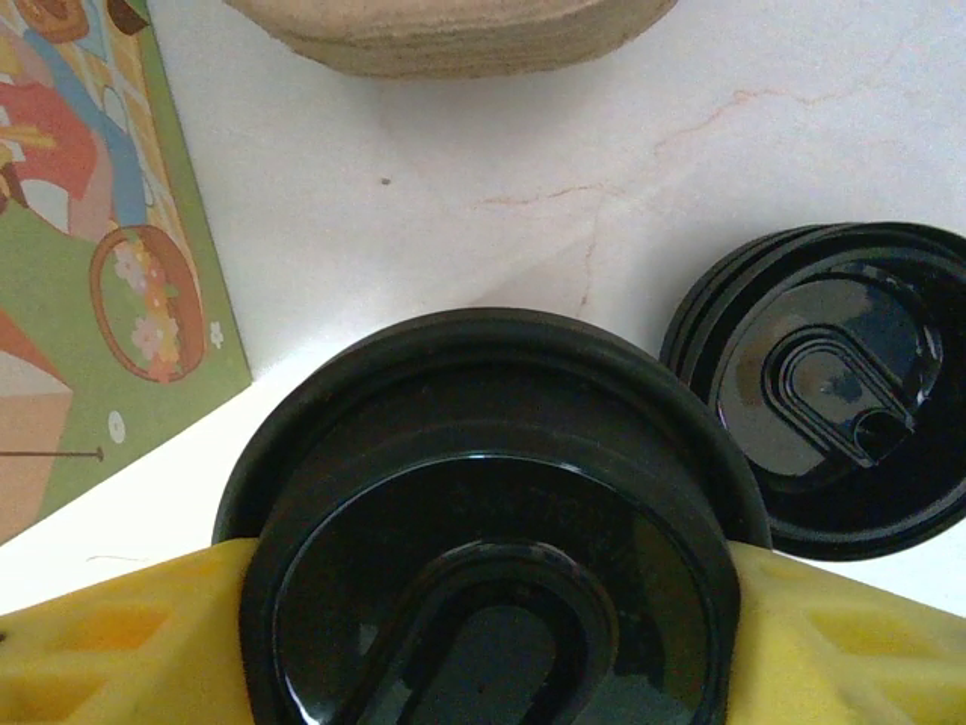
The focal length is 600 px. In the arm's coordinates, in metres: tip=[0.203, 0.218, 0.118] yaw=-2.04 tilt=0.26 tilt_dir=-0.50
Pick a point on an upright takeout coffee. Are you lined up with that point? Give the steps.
Upright takeout coffee: at (491, 453)
Where the gripper would land: (488, 574)
Error right in the image ≈ 0.001 m
Error up in the image ≈ 0.027 m
Image right, in the arm's axes = (cos(yaw), sin(yaw)) = (cos(-2.04), sin(-2.04)) = (-0.452, -0.892)
Image up, in the arm's axes = (-sin(yaw), cos(yaw)) = (0.892, -0.452)
Move = error right × image right + error up × image up = 0.001 × (-0.452, -0.892) + 0.027 × (0.892, -0.452) = (0.024, -0.013) m
Target = tip + move = (0.203, 0.218) + (0.024, -0.013) = (0.227, 0.205) m
Length of the move = √(0.024² + (-0.013)²) = 0.027 m
Lined up (within 0.02 m)? 0.027 ≥ 0.02, so no
